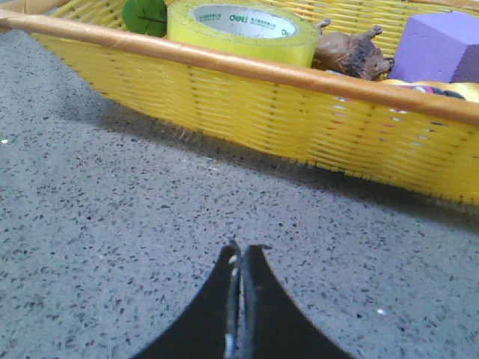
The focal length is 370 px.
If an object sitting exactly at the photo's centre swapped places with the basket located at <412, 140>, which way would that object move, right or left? right
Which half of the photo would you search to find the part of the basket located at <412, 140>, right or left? right
